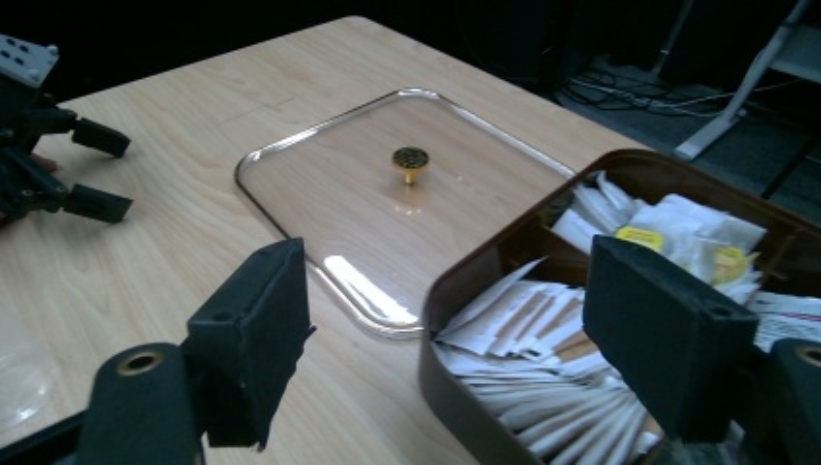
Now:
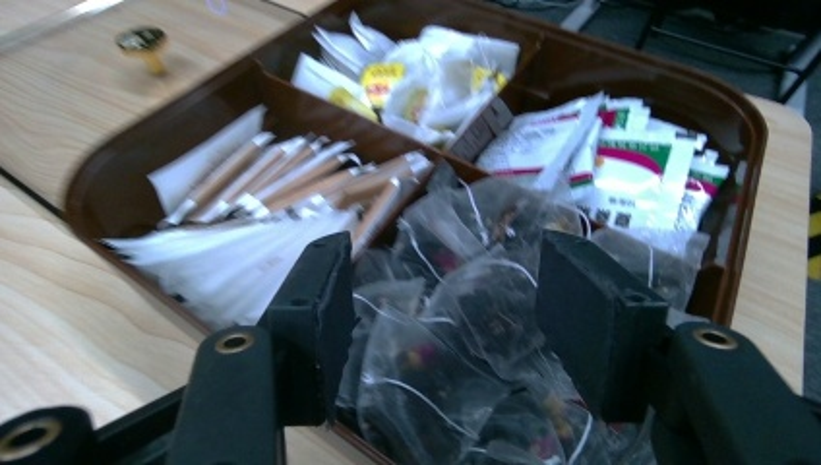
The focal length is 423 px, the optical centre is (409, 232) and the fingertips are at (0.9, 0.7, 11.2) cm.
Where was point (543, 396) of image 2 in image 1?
out of view
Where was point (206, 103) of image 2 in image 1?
[500, 248]
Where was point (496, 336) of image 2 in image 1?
out of view
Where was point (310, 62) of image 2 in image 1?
[574, 217]
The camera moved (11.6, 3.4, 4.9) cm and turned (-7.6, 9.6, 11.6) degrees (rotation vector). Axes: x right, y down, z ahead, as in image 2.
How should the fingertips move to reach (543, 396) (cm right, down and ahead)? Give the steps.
Match in image 1: out of view, so can't triangulate
Depth ~ 14.4 cm
Right of the camera = (x - centre x) * depth / focal length = (543 - 409) * 14.4 / 423 = 4.6 cm
Down from the camera = (y - centre y) * depth / focal length = (396 - 232) * 14.4 / 423 = 5.6 cm
Offset = (right, down, depth) - fingertips = (4.6, 5.6, 14.4) - (0.9, 0.7, 11.2) = (3.7, 4.9, 3.2) cm
Is that point where the fingertips would close? no
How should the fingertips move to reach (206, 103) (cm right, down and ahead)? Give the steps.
Match in image 1: (500, 248)
Lens distortion: small
Corrected for the turn = (500, 248) rotated by (7.6, -9.6, -11.6) degrees = (424, 181)
Disparity in x = 424 - 206 = 218 px
Pixels from centre = 424 - 409 = 15 px
Depth = (focal length * move right - pixels from centre * move ahead) / disparity = (423 * 11.6 - 15 * 4.9) / 218 = (4906.8 - 73.5) / 218 = 4833.3 / 218 = 22.2 cm
Right of the camera = (x - centre x) * depth / focal length = (206 - 409) * 22.2 / 423 = -10.7 cm
Down from the camera = (y - centre y) * depth / focal length = (103 - 232) * 22.2 / 423 = -6.8 cm
Offset = (right, down, depth) - fingertips = (-10.7, -6.8, 22.2) - (0.9, 0.7, 11.2) = (-11.6, -7.5, 11.0) cm
Is that point where the fingertips would close? no
